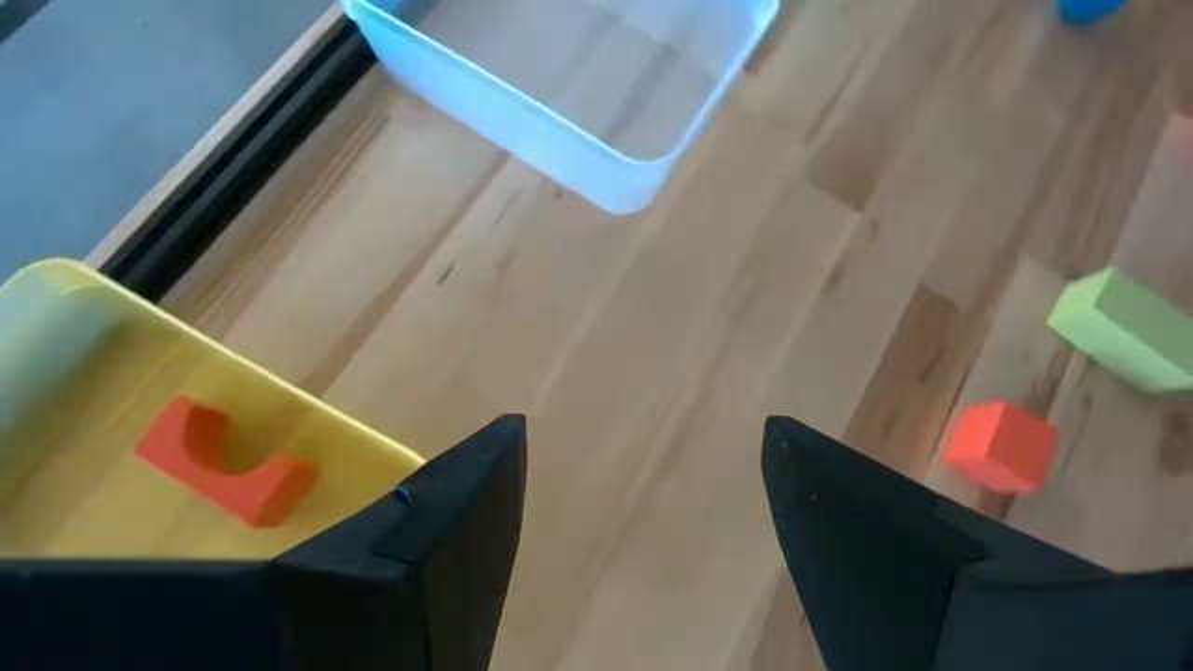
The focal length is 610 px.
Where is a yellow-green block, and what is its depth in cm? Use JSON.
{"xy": [1111, 317], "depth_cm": 29.6}
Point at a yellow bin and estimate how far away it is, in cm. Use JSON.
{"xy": [101, 356], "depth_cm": 27.7}
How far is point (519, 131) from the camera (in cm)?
29.5
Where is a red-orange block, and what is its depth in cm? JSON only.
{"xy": [1003, 440], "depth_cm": 27.5}
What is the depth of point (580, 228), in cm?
32.0
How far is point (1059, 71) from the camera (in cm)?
37.0
